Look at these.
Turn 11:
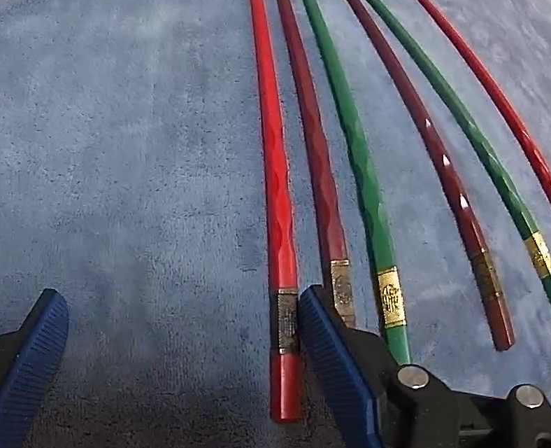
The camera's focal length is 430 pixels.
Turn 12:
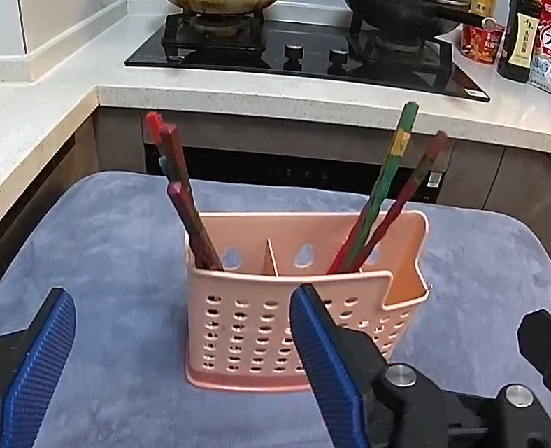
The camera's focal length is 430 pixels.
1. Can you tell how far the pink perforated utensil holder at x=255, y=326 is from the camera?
29.7 centimetres.
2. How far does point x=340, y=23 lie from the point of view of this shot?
112.3 centimetres.
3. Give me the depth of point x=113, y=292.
41.0 centimetres.
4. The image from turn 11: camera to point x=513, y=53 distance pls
23.4 centimetres.
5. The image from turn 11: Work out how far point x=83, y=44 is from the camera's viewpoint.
15.1 centimetres.
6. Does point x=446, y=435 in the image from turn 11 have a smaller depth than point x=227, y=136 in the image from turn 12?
Yep.
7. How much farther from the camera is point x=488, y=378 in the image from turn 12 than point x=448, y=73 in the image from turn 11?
18.1 centimetres.
